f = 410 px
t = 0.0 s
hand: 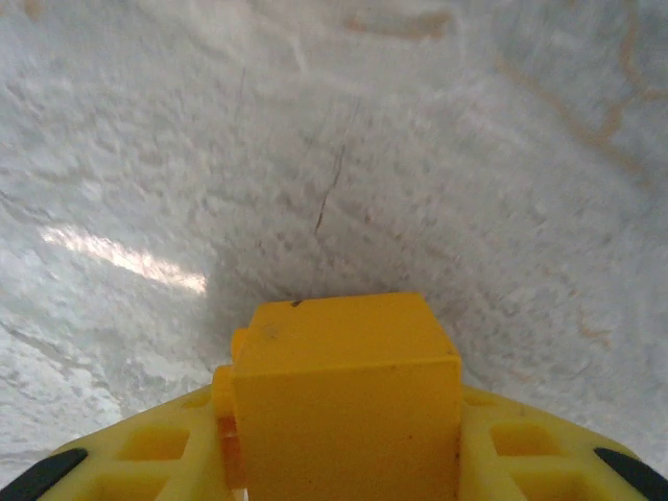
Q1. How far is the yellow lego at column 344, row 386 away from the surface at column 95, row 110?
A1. approximately 8 centimeters

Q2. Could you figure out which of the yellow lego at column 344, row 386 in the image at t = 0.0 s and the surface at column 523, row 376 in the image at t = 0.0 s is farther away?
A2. the surface at column 523, row 376 in the image at t = 0.0 s

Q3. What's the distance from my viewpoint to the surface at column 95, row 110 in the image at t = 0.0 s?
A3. approximately 9 centimeters

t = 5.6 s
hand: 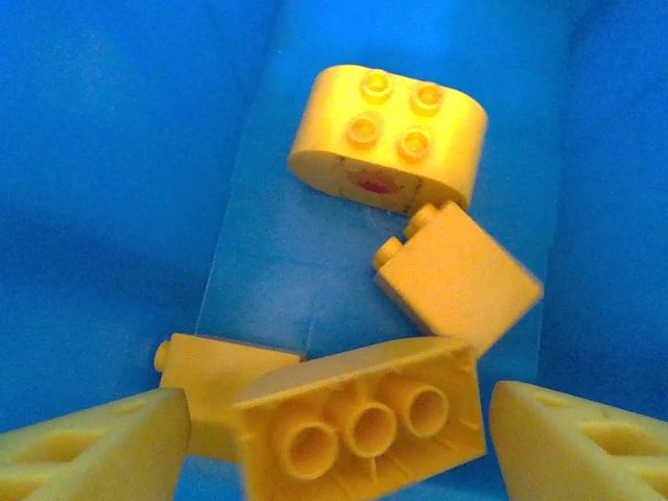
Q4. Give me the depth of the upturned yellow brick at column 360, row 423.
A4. approximately 8 centimeters

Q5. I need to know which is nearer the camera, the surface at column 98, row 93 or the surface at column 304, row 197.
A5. the surface at column 98, row 93

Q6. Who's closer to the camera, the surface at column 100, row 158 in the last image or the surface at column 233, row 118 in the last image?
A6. the surface at column 100, row 158 in the last image

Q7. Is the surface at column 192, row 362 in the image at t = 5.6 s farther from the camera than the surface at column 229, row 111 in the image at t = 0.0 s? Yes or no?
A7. yes

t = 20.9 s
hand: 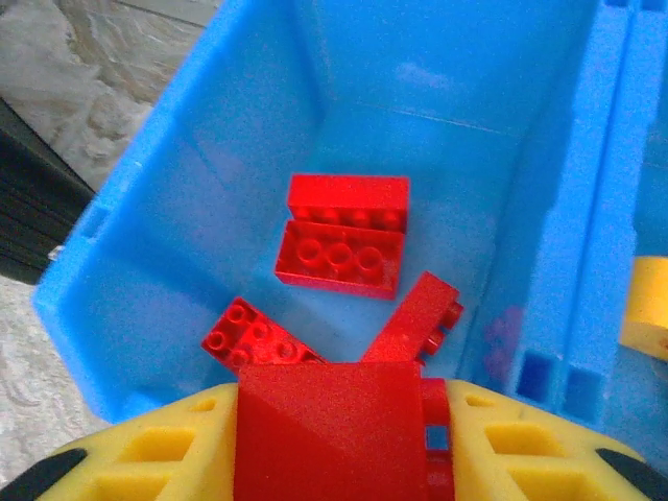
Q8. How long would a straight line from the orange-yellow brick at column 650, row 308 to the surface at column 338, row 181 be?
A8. approximately 15 centimeters

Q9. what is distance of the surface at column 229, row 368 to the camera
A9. approximately 20 centimeters

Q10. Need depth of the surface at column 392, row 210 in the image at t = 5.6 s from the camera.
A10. approximately 15 centimeters

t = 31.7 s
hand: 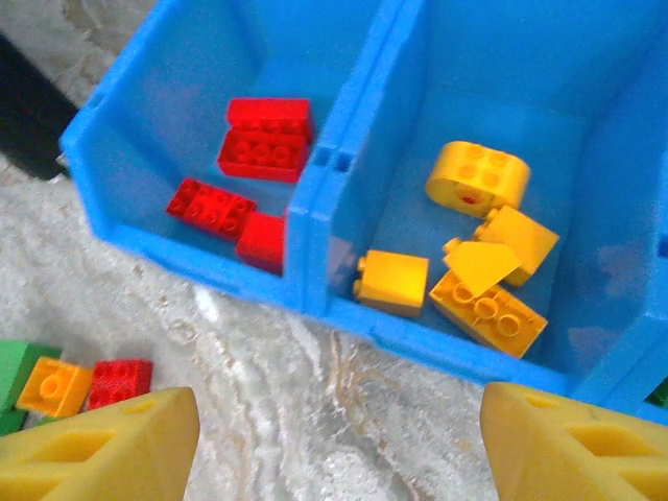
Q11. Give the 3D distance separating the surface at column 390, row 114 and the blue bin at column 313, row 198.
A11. approximately 8 centimeters

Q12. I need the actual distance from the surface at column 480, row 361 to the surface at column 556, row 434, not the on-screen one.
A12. approximately 15 centimeters

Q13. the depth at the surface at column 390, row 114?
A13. approximately 24 centimeters

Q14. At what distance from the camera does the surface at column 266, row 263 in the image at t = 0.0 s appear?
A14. approximately 10 centimeters

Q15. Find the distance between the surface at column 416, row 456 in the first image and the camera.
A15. approximately 7 centimeters

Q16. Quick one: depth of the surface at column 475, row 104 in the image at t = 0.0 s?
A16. approximately 9 centimeters

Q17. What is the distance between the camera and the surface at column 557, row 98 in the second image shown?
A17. approximately 17 centimeters

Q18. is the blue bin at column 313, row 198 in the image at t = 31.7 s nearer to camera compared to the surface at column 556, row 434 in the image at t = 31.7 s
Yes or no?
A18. no

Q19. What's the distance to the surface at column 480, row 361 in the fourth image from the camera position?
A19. approximately 21 centimeters

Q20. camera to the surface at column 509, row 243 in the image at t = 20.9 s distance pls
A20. approximately 17 centimeters

